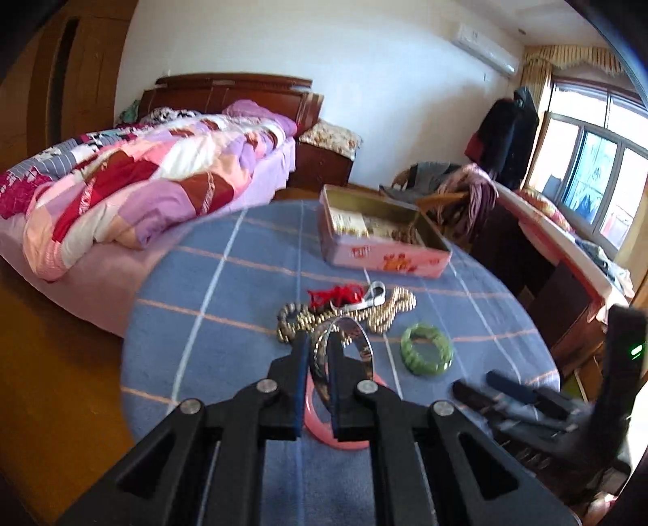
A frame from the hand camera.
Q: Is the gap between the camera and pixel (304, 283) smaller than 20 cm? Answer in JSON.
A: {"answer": false}
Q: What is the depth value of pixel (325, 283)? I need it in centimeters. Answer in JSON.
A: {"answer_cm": 29.2}
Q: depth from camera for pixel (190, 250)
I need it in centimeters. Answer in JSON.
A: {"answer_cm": 26.5}
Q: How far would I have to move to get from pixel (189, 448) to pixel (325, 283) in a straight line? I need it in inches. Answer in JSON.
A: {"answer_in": 10.0}
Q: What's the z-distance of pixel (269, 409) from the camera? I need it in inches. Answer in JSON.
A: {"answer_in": 2.6}
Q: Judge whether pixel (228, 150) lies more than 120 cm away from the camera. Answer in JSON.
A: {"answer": false}
